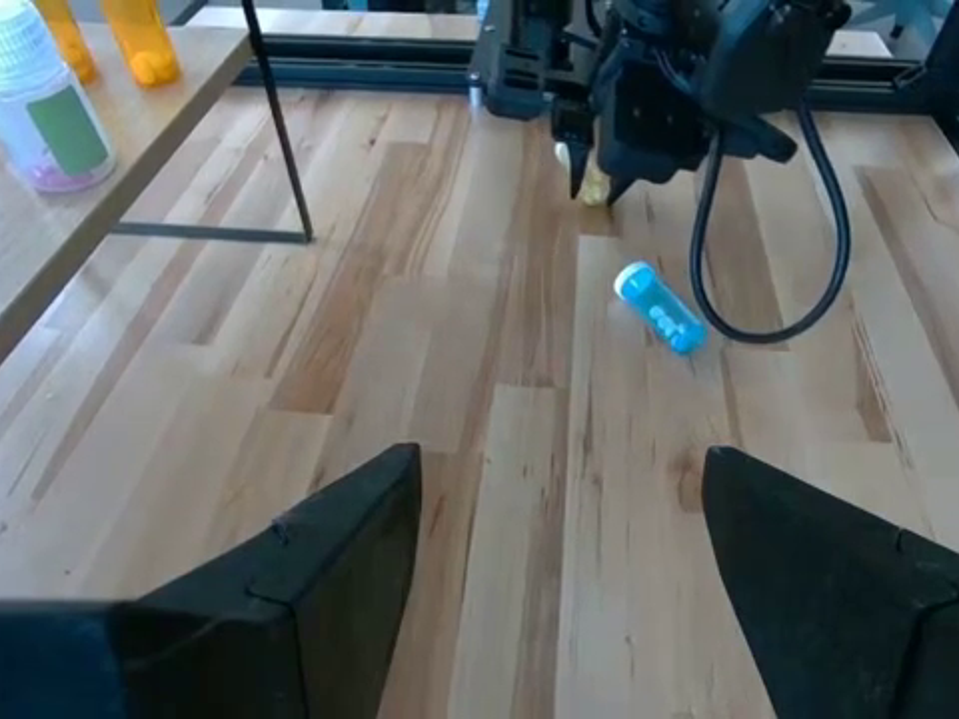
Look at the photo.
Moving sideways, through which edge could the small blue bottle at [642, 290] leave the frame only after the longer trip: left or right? Left
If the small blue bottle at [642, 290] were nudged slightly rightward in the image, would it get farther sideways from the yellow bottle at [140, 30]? Yes
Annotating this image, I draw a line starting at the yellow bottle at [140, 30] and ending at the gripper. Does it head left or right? Right
